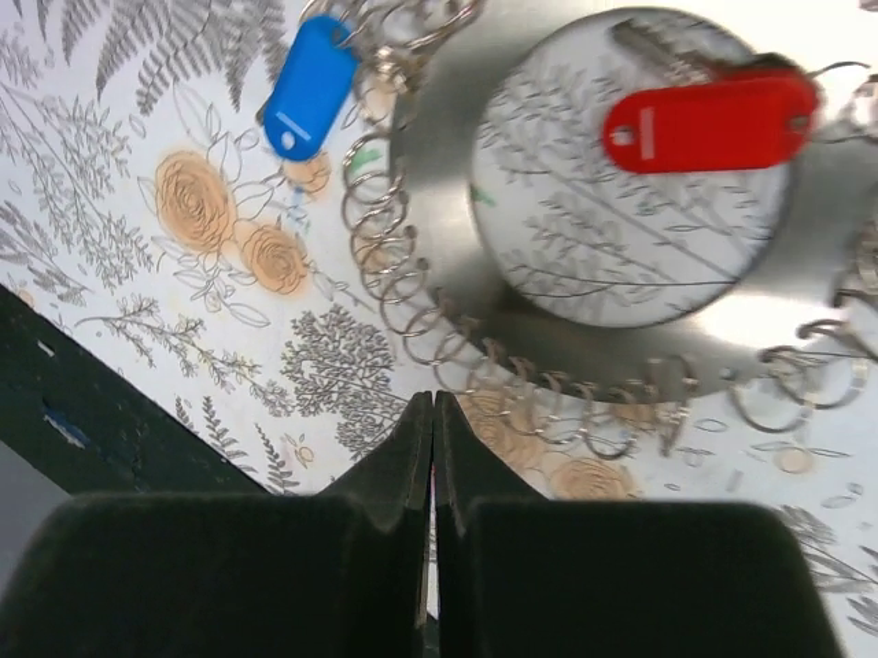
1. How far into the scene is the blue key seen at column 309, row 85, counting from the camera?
171 millimetres
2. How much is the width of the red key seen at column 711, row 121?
21 millimetres
